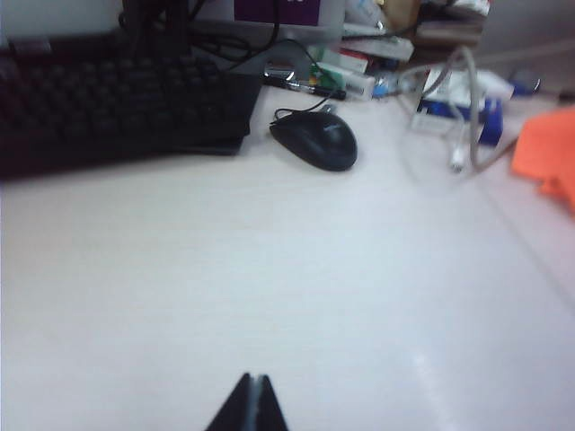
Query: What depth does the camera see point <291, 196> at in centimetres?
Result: I'd estimate 36.4cm.
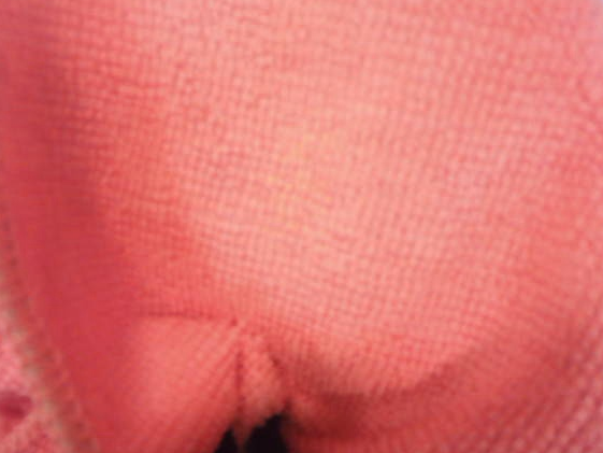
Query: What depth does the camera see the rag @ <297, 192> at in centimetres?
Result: I'd estimate 8.1cm.
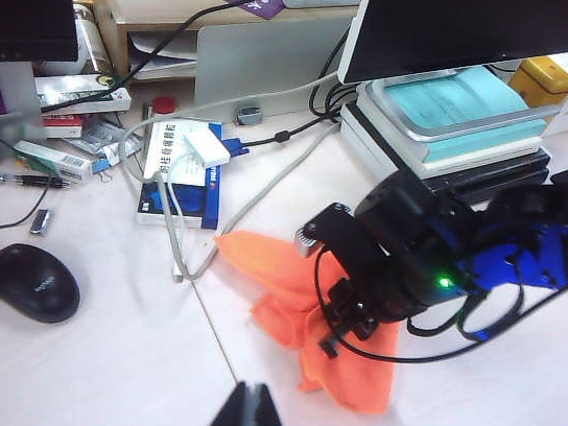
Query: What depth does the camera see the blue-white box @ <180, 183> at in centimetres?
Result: I'd estimate 61.5cm.
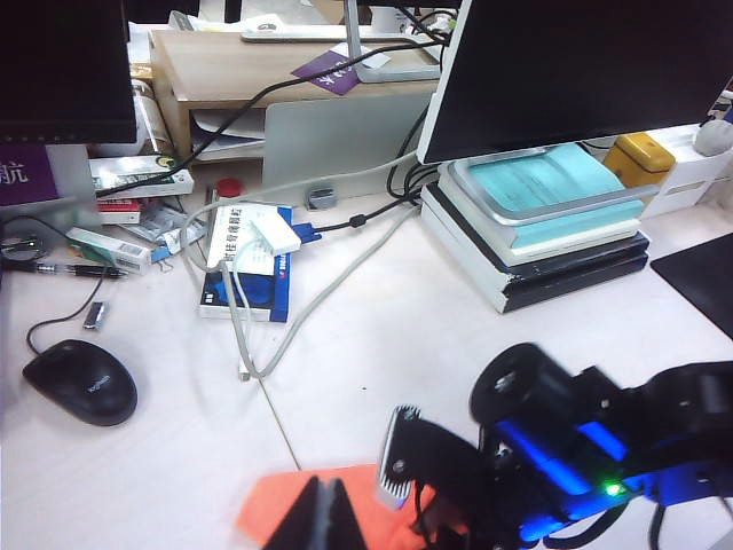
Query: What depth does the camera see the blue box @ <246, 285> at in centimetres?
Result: I'd estimate 60.2cm.
